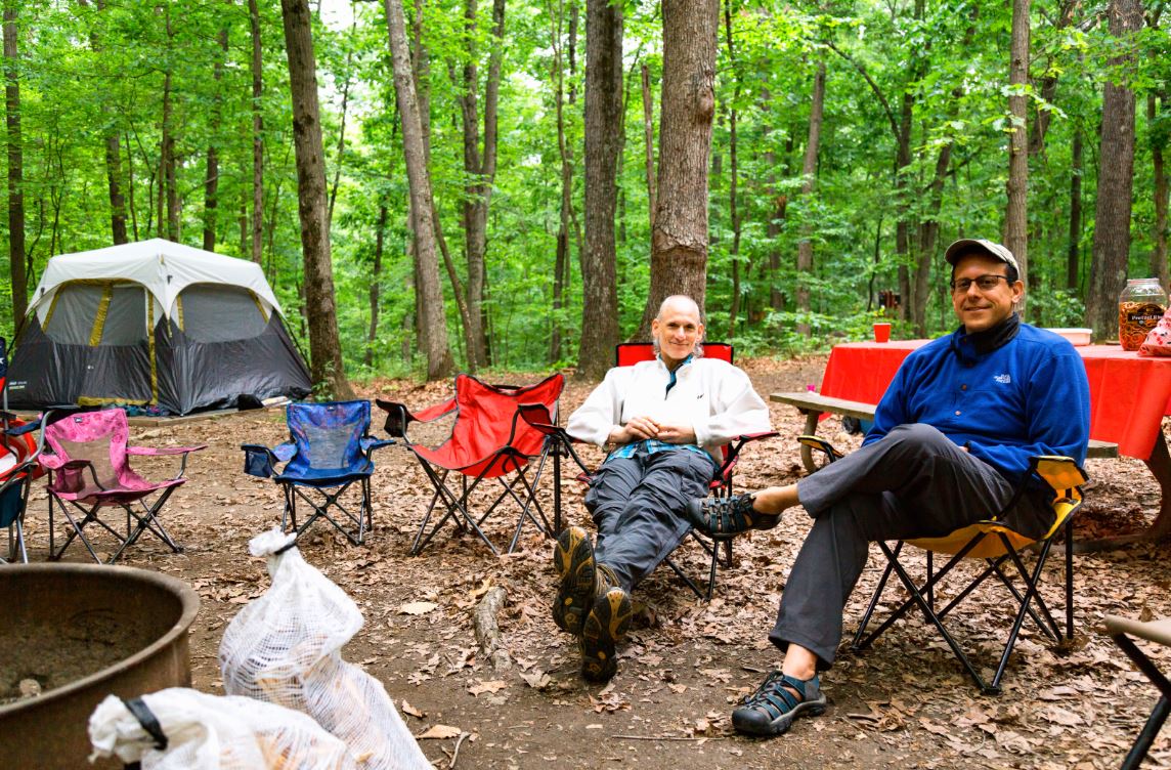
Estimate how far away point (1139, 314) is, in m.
3.158
